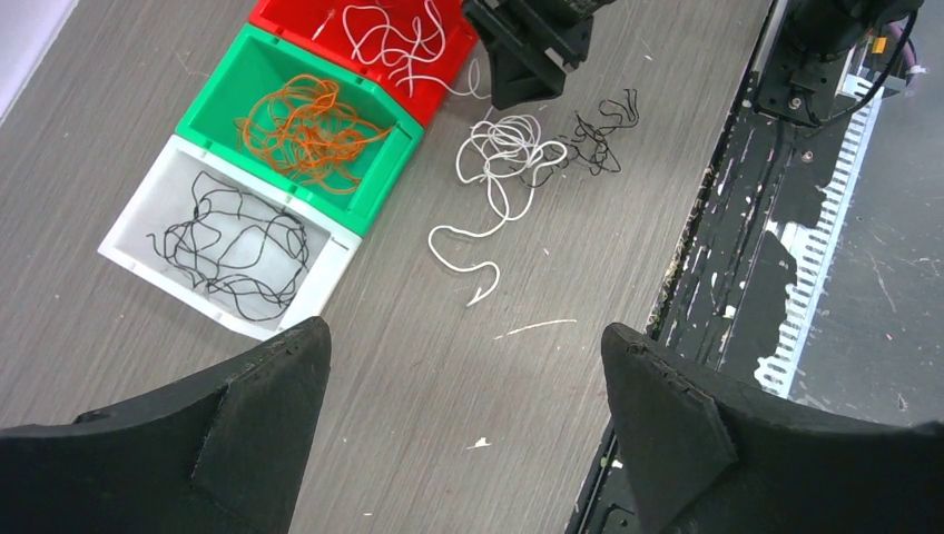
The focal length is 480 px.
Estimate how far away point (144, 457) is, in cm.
6.5
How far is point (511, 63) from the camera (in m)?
0.371
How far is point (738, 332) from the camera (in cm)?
44.9
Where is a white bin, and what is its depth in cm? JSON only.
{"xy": [158, 208], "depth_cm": 42.4}
